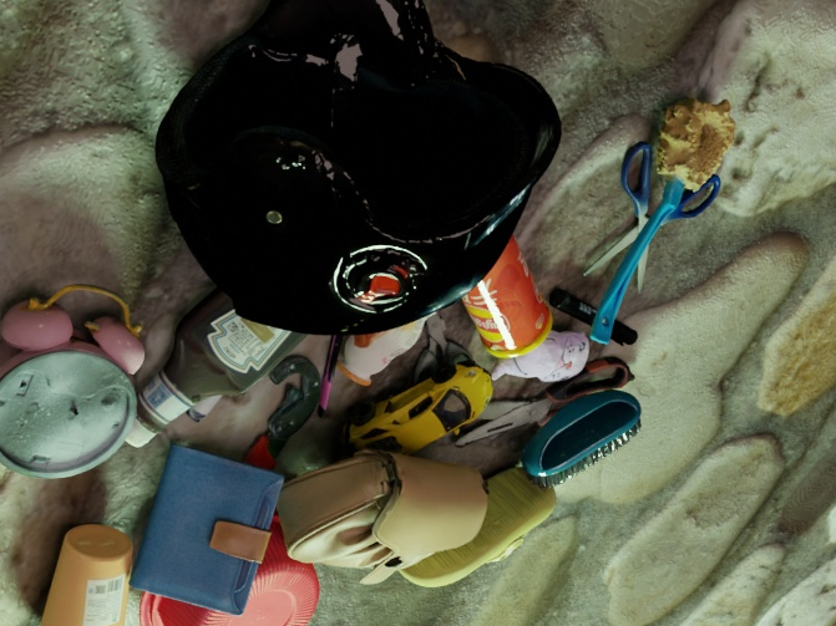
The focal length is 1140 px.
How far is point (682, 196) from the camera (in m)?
1.06
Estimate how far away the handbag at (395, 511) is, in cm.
107.3
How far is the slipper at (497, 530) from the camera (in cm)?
121.3
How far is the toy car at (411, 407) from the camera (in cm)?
108.8
